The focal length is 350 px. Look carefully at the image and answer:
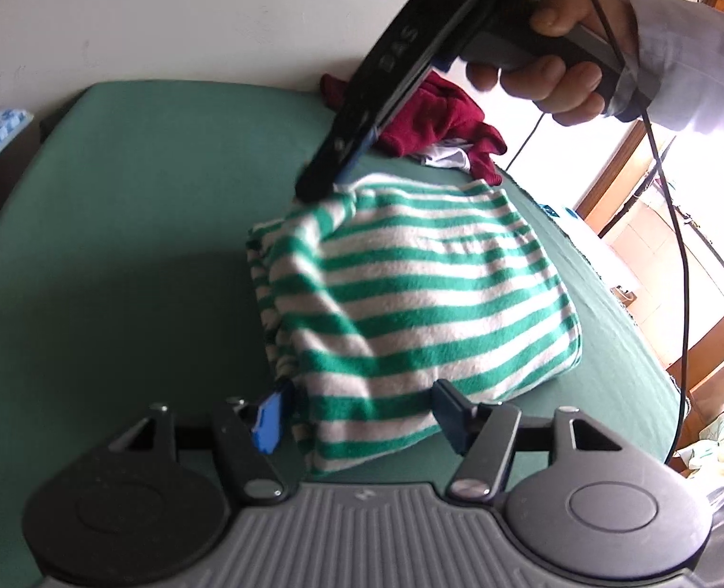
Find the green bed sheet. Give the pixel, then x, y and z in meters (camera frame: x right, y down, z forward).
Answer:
(120, 222), at (-0.171, -0.052, 0.203)

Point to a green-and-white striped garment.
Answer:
(428, 289)

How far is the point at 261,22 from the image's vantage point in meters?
0.429

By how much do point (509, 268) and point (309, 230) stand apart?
124 mm

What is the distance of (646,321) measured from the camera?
70.98 inches

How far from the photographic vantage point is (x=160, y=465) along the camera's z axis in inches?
2.35

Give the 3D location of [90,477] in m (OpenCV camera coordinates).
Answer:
(-0.058, 0.039, 0.050)

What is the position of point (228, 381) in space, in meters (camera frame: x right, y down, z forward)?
(-0.067, 0.044, 0.163)

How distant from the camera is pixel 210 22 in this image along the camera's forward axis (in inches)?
15.45

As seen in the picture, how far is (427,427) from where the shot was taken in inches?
5.40

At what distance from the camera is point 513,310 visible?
0.660ft

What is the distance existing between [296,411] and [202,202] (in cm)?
19.7

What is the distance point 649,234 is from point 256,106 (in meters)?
2.358

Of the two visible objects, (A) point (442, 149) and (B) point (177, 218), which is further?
(A) point (442, 149)

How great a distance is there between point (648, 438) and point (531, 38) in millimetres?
394

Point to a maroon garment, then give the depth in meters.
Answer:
(433, 118), 0.516 meters

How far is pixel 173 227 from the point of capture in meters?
0.220

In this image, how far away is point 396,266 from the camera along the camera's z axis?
168 mm

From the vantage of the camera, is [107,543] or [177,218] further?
[177,218]

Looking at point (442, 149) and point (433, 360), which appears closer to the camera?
point (433, 360)
